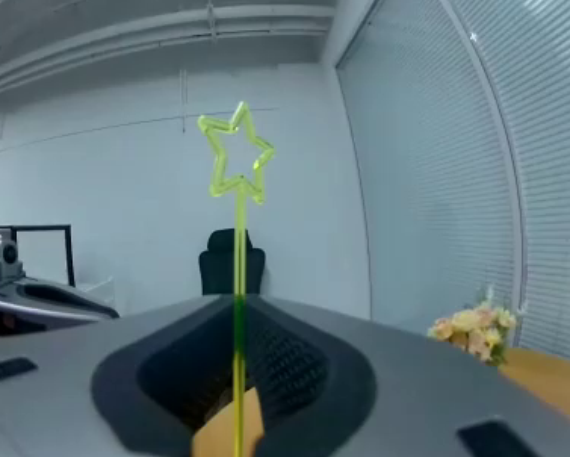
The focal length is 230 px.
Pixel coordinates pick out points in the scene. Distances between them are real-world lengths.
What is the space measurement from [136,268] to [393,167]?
2038 mm

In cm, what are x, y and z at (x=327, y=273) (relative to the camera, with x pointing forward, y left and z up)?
(192.0, -34.6, -36.5)

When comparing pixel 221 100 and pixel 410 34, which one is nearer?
pixel 410 34

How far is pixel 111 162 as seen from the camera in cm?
157.7

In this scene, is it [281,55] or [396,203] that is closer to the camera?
[396,203]

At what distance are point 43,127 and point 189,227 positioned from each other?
6.549 ft

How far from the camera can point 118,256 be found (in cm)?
163.9

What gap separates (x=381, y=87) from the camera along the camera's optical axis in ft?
3.988

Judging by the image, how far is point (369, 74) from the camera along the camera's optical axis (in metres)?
1.281

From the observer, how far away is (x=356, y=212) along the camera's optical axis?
183.2 centimetres

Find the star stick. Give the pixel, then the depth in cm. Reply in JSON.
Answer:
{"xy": [238, 156], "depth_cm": 177.9}

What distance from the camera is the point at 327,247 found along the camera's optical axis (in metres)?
1.910

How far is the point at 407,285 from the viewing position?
53.14 inches

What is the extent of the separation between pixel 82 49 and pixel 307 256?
2615mm

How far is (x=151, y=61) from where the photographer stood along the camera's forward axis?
1.584 metres

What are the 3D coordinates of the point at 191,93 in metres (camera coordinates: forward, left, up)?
(1.683, 0.810, 1.202)

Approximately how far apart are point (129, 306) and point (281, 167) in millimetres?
1777

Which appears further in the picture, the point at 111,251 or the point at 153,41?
the point at 111,251
